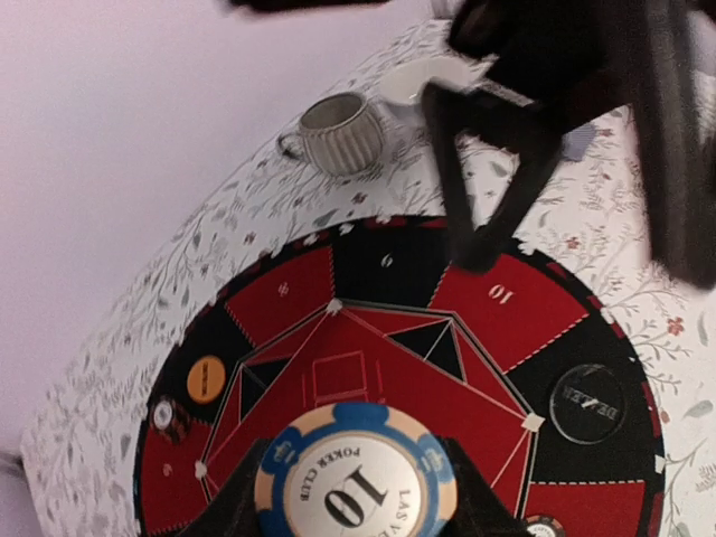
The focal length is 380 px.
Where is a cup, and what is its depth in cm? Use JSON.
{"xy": [341, 139], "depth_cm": 40.1}
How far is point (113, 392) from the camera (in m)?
0.39
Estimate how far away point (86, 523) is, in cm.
29.2
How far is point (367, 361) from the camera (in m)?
0.31
